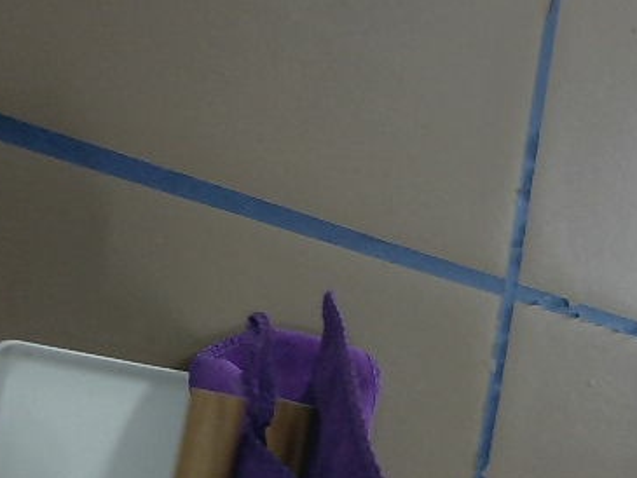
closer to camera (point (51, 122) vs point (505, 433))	point (51, 122)
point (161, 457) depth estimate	34.2 cm
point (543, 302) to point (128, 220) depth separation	12.6 cm
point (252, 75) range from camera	37.6 cm
